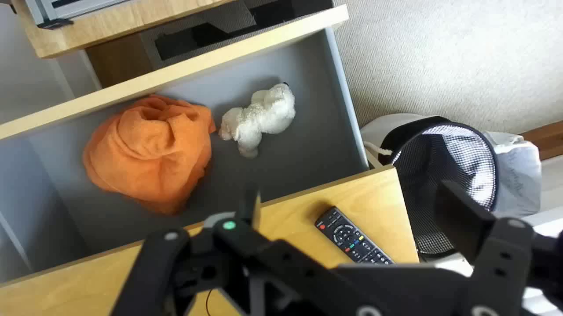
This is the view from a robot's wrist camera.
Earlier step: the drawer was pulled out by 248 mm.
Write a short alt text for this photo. A robot gripper above a grey drawer holding an orange cloth and a white plush toy, with a remote and a black mesh bin nearby.
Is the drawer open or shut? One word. Open
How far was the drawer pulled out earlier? It was pulled out by 248 mm.
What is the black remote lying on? The remote is lying on a light wooden surface.
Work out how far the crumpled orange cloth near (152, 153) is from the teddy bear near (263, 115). 23.6 cm.
